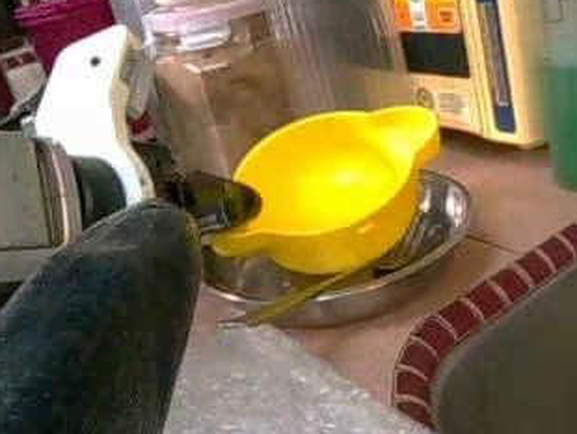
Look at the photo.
- In this photo, does pixel x=362, y=28 lie less than 1.3m from the point the shot was taken from?
= yes
- Need to know how much deeper pixel x=510, y=144 is than pixel x=64, y=284. (Unit: meters) Leave out the unit.
= 0.416
- How far away does pixel x=45, y=125 sit from the point where this was shot? (Unit: meters) Leave out the unit.
= 0.347
- From this vantage point, how far off is pixel x=438, y=187? (Unit: meters) Leave out the unit.
= 0.436
